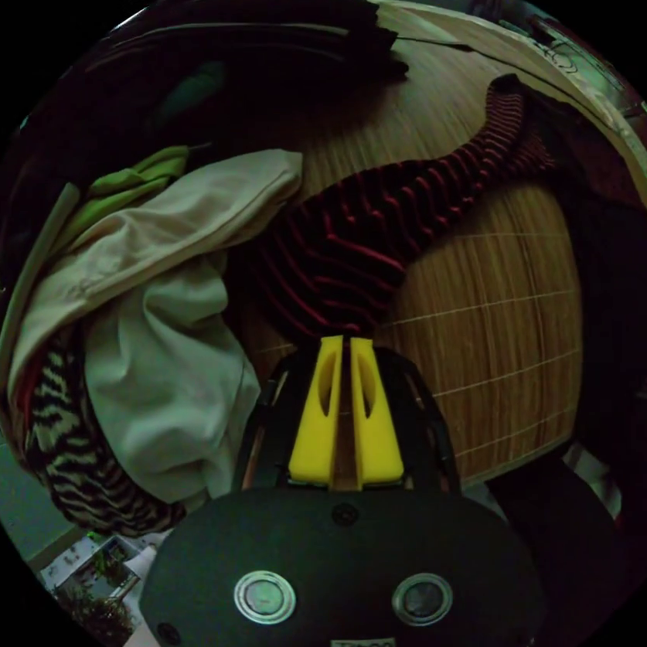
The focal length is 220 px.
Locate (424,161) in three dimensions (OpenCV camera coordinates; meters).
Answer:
(0.109, -0.190, 0.194)

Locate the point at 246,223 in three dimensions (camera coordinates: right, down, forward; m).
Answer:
(-0.074, -0.096, 0.193)

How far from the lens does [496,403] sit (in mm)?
185

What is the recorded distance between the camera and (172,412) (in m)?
0.143

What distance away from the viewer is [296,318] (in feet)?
0.722

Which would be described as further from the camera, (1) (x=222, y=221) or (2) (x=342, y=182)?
(2) (x=342, y=182)

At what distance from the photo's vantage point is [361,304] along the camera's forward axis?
8.10 inches

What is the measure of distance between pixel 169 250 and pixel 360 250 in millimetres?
166

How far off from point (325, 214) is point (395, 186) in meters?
0.083

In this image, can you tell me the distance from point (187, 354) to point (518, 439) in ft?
1.221

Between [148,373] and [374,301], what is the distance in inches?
8.05

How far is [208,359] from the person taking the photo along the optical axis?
0.556ft

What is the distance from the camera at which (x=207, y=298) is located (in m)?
0.169

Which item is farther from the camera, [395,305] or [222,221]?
[395,305]

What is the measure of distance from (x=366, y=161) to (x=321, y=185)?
64mm

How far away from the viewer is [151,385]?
0.136 metres

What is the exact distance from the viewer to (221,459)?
6.60 inches

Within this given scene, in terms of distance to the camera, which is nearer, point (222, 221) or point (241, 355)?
point (222, 221)

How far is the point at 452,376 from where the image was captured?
0.645 feet

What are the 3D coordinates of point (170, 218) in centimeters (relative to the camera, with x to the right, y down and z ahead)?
(-12.3, -8.6, 14.0)

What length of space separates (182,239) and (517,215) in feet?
1.193
